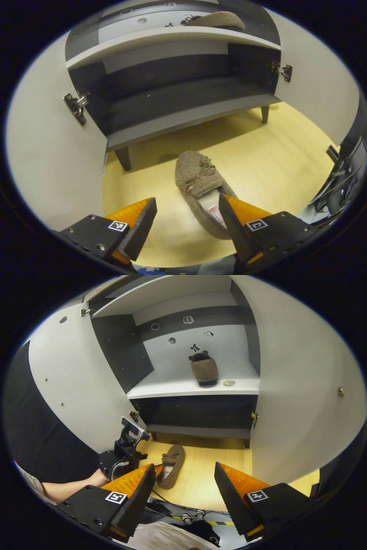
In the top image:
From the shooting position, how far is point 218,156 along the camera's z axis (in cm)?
25.8

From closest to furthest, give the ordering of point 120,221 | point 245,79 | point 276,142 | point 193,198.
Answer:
point 120,221, point 193,198, point 276,142, point 245,79

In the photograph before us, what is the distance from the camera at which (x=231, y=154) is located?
0.843 ft

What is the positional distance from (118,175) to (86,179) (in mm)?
133

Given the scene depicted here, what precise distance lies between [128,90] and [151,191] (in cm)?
35.0

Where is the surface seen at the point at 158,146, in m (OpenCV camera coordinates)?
(-0.061, 0.025, 0.297)

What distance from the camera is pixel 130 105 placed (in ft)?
0.907

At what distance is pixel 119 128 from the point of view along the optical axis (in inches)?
8.62

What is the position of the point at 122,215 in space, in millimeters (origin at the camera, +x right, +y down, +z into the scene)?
(-57, 82, 80)

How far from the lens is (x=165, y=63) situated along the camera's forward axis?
0.319 meters

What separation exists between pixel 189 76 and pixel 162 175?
0.362 meters

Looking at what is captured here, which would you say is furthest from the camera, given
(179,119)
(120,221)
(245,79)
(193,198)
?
(245,79)

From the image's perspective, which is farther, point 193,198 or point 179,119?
point 179,119

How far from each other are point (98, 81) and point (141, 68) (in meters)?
0.145

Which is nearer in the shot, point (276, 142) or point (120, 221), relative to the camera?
point (120, 221)

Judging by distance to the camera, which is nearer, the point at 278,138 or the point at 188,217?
the point at 188,217

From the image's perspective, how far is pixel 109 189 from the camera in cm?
21.5

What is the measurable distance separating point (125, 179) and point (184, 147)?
16.0cm

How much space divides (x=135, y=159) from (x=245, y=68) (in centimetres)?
45.2

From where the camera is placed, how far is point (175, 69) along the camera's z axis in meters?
0.345

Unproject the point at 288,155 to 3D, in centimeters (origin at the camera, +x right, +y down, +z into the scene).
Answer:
(27.2, 5.2, 22.6)

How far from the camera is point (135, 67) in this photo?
0.986ft

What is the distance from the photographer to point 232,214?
86 mm
